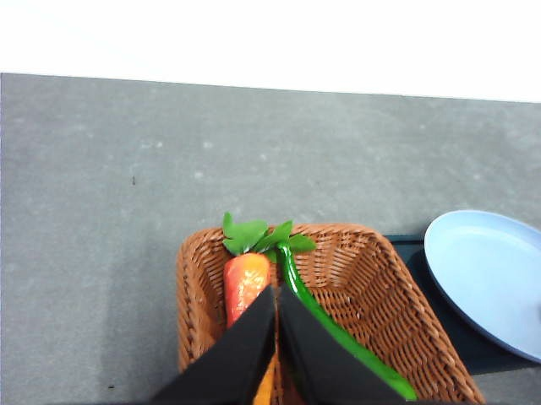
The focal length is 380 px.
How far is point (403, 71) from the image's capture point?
79.1 cm

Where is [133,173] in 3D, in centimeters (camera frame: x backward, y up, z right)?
(-48.3, 3.6, -18.5)

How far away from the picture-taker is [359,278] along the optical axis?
0.373 metres

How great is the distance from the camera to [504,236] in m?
0.489

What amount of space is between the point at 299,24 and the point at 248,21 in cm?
9.2

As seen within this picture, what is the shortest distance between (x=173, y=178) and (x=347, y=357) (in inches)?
17.26

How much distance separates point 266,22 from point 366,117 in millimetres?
243

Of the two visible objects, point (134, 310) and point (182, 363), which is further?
point (134, 310)

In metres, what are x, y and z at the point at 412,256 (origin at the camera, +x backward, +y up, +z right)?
(-0.447, -0.064, 0.153)

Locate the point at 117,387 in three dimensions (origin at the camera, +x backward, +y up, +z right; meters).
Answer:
(-0.289, -0.139, -0.123)

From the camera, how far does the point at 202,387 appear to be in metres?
0.071

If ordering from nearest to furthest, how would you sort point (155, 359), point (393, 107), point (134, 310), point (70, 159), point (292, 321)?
point (292, 321)
point (155, 359)
point (134, 310)
point (70, 159)
point (393, 107)

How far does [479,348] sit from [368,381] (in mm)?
358

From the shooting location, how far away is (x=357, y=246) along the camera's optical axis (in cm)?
37.5

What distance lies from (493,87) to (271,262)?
79.4 cm

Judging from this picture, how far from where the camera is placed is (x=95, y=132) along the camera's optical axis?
53.6cm

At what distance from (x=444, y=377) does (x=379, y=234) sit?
134 mm

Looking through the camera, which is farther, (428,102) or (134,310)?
(428,102)

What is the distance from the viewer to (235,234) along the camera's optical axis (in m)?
0.333

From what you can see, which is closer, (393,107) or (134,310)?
(134,310)

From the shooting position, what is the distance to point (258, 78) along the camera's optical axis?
2.378 ft

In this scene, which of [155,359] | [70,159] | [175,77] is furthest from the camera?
[175,77]

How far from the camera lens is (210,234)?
1.093 feet
